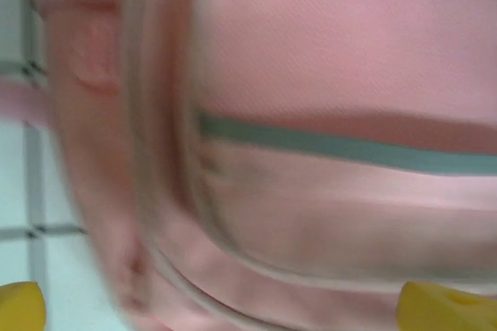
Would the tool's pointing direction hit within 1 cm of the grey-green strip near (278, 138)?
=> no
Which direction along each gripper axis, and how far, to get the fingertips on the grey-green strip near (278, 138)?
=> right: 2.3 cm, up: 2.2 cm, forward: 6.1 cm
